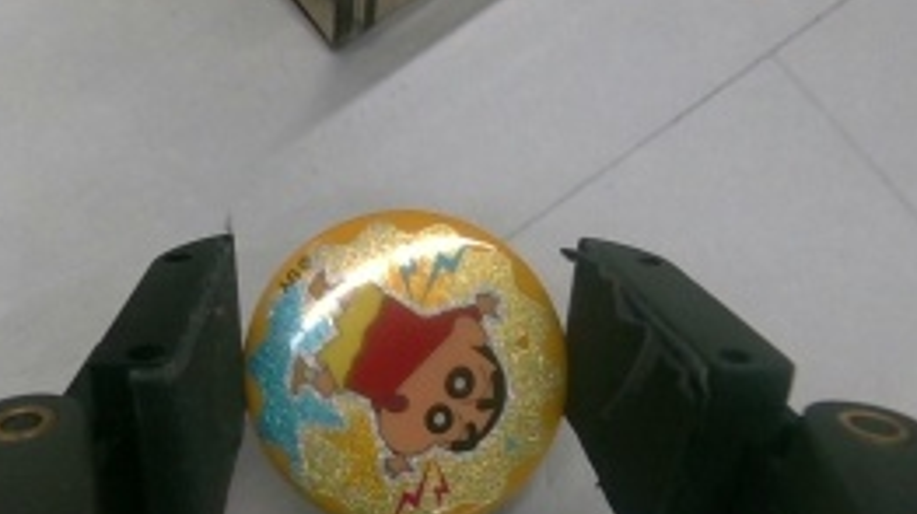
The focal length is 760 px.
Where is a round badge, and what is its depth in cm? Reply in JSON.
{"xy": [407, 337], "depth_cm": 9.3}
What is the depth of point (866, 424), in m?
0.075
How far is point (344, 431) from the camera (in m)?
0.094
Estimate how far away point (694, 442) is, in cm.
7.9
